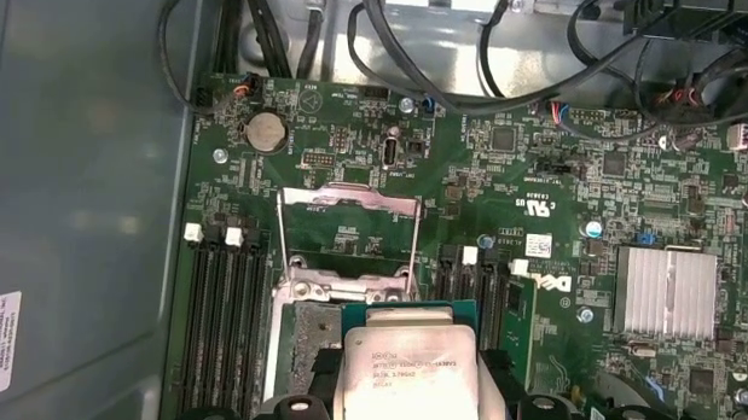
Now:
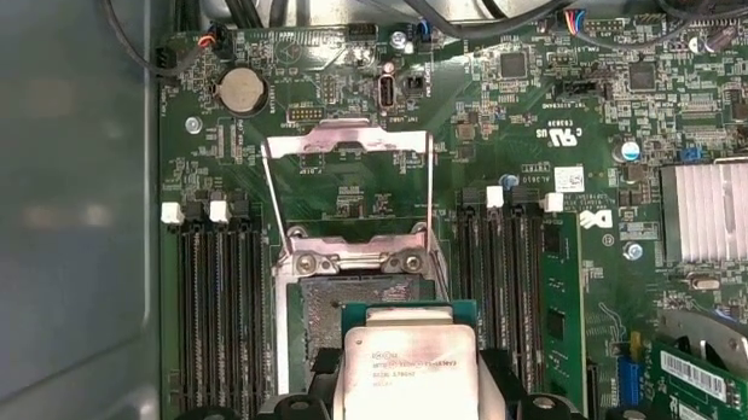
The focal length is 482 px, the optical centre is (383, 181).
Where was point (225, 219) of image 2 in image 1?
[238, 243]
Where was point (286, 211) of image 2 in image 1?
[291, 241]
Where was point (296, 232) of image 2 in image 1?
[297, 260]
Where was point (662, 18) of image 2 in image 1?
[639, 116]
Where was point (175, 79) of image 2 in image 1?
[210, 115]
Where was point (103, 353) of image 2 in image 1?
[123, 346]
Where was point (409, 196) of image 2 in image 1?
[397, 241]
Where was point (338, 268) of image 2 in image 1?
[329, 296]
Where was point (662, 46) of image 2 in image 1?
[635, 140]
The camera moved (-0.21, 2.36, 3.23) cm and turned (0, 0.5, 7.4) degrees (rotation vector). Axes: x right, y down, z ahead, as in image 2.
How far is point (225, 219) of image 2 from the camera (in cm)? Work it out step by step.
In image 1: (238, 243)
Lens distortion: small
With the camera's turn undone = (238, 243) rotated by (0, -0.5, -7.4) degrees = (243, 262)
Disparity in y = 262 − 219 = 43 px
Pixels from centre = 262 − 181 = 81 px
Depth = (focal length × move down − pixels from centre × move ahead) / disparity = (482 × 2.36 − 81 × 3.23) / 43 = (1137.52 − 261.63) / 43 = 875.89 / 43 = 20.4 cm
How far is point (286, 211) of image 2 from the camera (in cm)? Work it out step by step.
In image 1: (291, 241)
Lens distortion: small
With the camera's turn undone = (291, 241) rotated by (0, -0.5, -7.4) degrees = (295, 253)
Disparity in y = 253 − 211 = 42 px
Pixels from centre = 253 − 181 = 72 px
Depth = (focal length × move down − pixels from centre × move ahead) / disparity = (482 × 2.36 − 72 × 3.23) / 42 = (1137.52 − 232.56) / 42 = 904.96 / 42 = 21.5 cm
